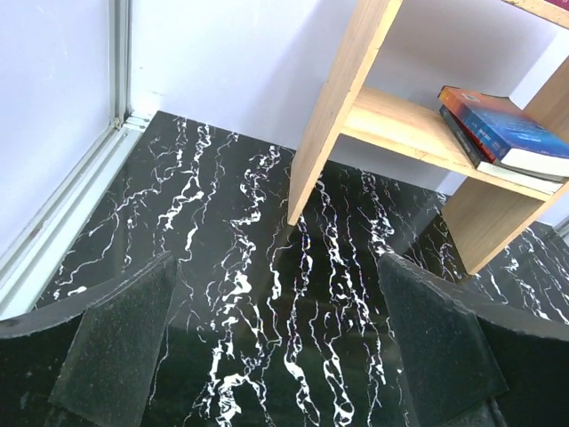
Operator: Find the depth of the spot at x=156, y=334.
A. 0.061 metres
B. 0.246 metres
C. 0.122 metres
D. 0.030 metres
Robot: C
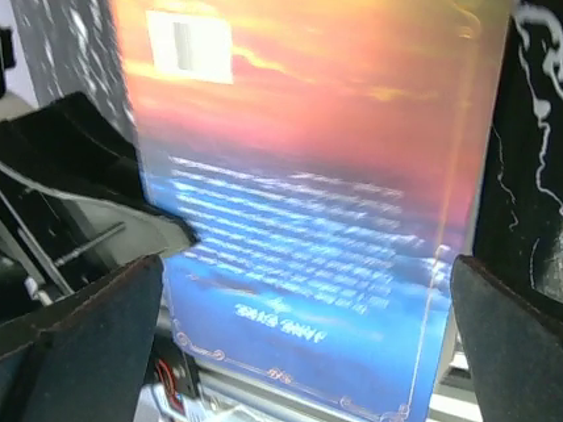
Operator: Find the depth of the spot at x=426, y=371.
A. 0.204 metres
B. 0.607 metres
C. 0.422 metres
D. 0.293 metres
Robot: A
